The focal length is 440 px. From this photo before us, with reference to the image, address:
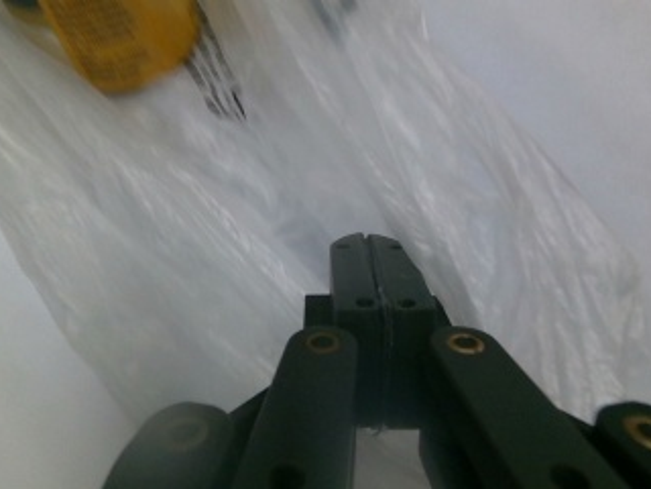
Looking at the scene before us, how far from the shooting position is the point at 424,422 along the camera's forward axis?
7.5cm

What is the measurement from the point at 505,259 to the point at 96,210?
11.7 centimetres

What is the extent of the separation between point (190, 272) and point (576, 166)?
13.5 centimetres

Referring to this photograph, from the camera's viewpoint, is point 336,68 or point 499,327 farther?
point 336,68

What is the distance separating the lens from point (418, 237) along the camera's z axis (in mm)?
128

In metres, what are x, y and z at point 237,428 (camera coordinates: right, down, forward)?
(-0.012, 0.025, 0.059)

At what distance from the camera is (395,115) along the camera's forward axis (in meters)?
0.148

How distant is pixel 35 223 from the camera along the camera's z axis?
4.78 inches

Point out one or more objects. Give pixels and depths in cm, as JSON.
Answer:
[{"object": "orange bottle", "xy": [119, 39], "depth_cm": 13.9}]

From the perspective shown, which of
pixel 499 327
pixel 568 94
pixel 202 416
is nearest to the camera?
pixel 202 416

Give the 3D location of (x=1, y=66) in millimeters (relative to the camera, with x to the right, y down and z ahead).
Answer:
(-106, -58, 143)

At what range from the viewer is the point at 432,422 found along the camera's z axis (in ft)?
0.237

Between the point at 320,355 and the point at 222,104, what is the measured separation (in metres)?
0.113

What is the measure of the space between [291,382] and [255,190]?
8.5 centimetres

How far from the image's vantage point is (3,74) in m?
0.142

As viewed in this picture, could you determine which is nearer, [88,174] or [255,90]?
[88,174]

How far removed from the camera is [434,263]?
0.124 m

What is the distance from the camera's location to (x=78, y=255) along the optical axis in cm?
11.9
